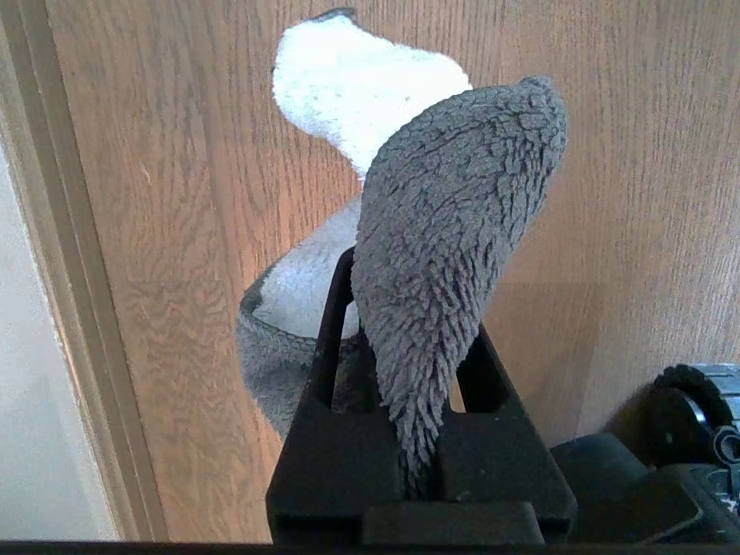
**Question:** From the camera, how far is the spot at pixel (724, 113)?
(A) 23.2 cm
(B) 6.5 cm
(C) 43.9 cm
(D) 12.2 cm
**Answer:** (C) 43.9 cm

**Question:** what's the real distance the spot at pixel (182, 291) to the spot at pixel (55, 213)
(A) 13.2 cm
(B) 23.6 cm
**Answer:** (A) 13.2 cm

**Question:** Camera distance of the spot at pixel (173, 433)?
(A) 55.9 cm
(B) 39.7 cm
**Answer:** (A) 55.9 cm

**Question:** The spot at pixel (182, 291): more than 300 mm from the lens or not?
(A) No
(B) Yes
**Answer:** (B) Yes

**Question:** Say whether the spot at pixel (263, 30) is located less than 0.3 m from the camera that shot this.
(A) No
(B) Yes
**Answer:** (A) No

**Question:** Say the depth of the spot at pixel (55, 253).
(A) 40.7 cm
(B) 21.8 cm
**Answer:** (A) 40.7 cm

